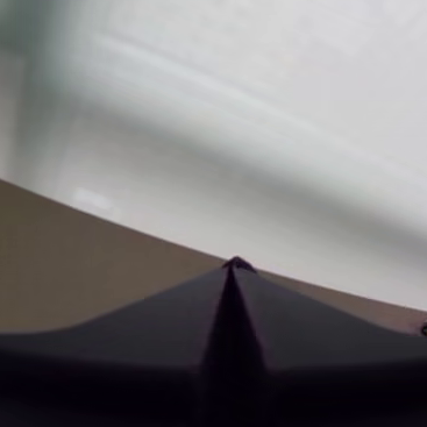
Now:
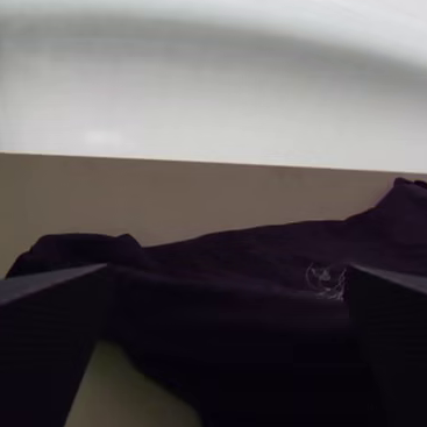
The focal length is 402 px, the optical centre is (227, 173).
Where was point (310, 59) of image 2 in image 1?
[324, 196]
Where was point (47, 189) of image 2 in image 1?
[93, 246]
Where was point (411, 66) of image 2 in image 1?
[404, 215]
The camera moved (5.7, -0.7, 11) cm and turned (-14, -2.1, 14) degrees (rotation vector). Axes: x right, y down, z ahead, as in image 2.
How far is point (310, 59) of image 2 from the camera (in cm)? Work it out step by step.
In image 1: (324, 196)
Lens distortion: too large to triangulate
Estimated depth: about 52.7 cm
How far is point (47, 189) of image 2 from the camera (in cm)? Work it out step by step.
In image 1: (93, 246)
Lens distortion: too large to triangulate
Estimated depth: about 42.5 cm
